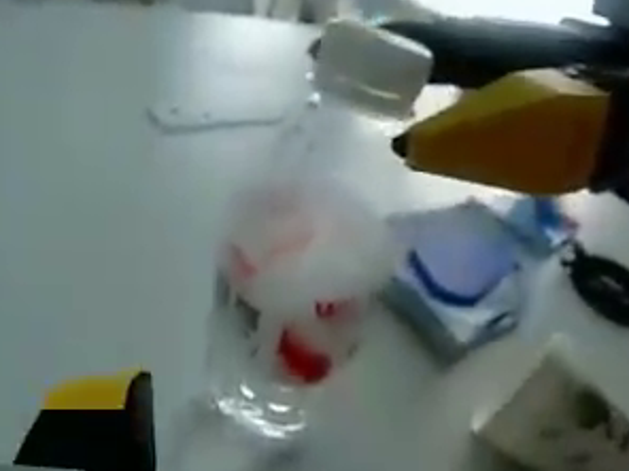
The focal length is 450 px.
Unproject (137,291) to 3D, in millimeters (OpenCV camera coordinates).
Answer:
(-105, 35, 251)

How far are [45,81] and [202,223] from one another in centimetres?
30.1

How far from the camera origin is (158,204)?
1.064 ft

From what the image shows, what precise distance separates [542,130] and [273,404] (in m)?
0.142

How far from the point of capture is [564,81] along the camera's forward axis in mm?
94

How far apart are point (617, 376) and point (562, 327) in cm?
6.5

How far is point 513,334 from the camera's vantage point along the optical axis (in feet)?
1.009

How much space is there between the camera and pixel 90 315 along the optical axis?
0.225 m

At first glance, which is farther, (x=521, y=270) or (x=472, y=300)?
(x=521, y=270)

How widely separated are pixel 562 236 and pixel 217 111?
0.416 m

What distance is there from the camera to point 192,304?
0.841 ft

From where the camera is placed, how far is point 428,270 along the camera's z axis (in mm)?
328

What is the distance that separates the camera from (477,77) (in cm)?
15.6

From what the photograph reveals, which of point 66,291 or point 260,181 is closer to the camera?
point 66,291

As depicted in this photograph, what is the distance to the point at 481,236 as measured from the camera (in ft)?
1.298

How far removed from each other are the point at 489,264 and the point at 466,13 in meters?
2.593

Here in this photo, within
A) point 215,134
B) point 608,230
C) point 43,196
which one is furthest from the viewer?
point 608,230

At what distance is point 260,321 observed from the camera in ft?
0.472

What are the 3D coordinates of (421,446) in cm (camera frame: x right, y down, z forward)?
(5.1, 11.2, 21.3)

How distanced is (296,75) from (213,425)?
0.619 m

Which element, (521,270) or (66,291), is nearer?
(66,291)

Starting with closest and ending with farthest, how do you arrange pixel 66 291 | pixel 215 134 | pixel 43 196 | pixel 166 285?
1. pixel 66 291
2. pixel 166 285
3. pixel 43 196
4. pixel 215 134

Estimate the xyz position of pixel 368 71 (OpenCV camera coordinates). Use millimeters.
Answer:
(13, -43, 111)
